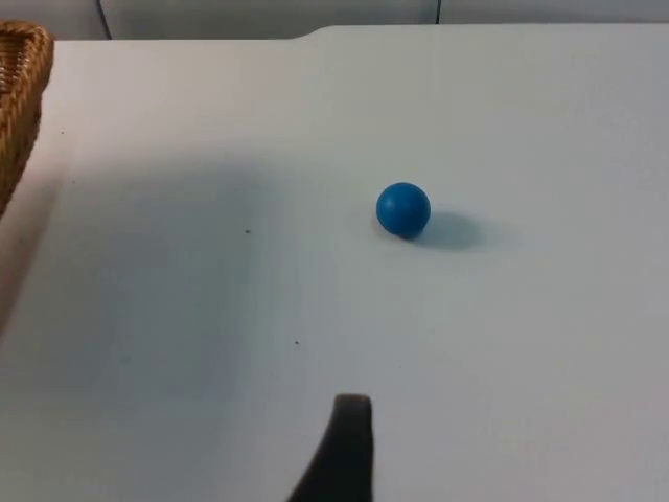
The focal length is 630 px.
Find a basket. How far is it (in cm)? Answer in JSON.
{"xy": [20, 105], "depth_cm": 44.1}
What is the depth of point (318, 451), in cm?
40.9
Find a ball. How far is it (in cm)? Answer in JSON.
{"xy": [405, 209], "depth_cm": 50.0}
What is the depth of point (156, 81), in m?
0.688
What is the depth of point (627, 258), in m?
0.505
